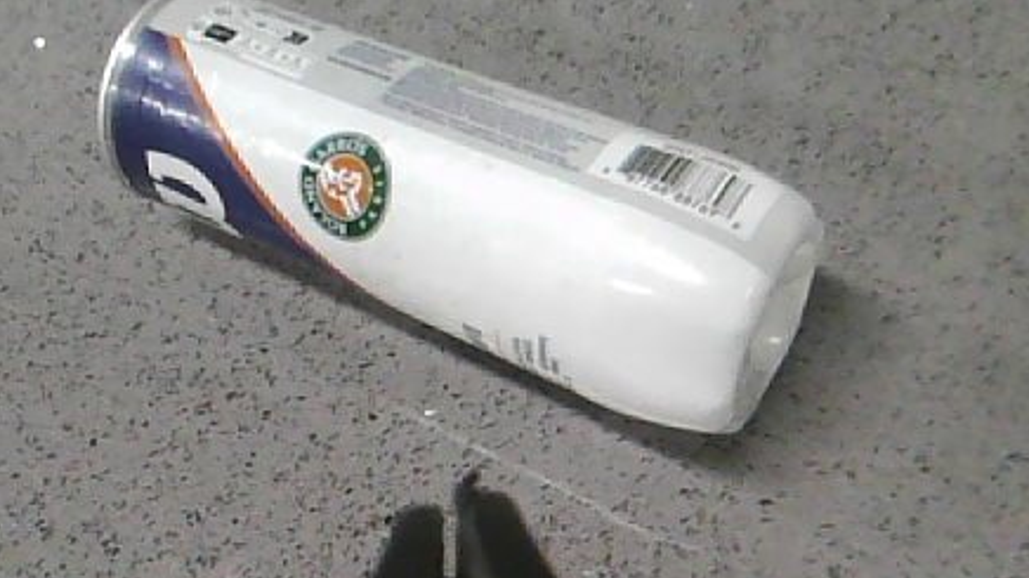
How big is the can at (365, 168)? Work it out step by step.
Actual size ≈ 20.8 cm
Edge pixels: (104, 71), (793, 329)
Size in the image = √((793 - 104)² + (329 - 71)²) = 736 px
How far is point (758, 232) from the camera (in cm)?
26.9
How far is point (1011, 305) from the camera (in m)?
0.317
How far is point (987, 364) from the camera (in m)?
0.308
